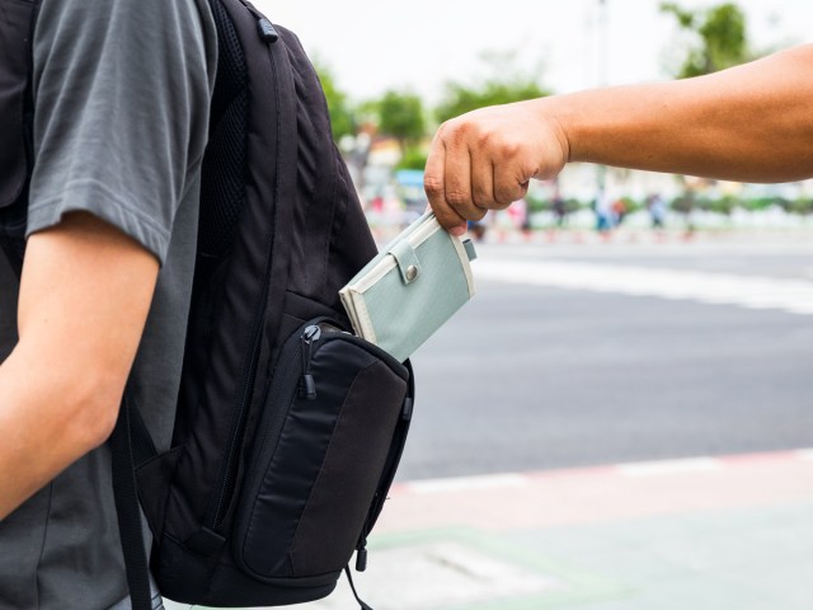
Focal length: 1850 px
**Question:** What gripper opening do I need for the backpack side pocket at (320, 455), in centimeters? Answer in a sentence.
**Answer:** To grasp the backpack side pocket at (320, 455), the gripper must open about 9.5 centimeters.

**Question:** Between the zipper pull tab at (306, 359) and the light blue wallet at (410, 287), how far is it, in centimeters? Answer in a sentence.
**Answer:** Going straight from the light blue wallet at (410, 287) to the zipper pull tab at (306, 359) covers 11.3 centimeters.

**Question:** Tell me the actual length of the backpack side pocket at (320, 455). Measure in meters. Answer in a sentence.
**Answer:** Based on the photo, the length of the backpack side pocket at (320, 455) is estimated at 0.172 meters.

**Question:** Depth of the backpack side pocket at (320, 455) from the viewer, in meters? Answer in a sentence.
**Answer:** The backpack side pocket at (320, 455) appears at a camera distance of 1.273 meters.

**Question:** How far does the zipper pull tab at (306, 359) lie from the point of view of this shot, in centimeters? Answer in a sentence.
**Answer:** Relative to the camera, the zipper pull tab at (306, 359) sits at a depth of 125.8 centimeters.

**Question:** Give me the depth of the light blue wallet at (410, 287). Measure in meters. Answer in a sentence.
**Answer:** The light blue wallet at (410, 287) appears at a camera distance of 1.332 meters.

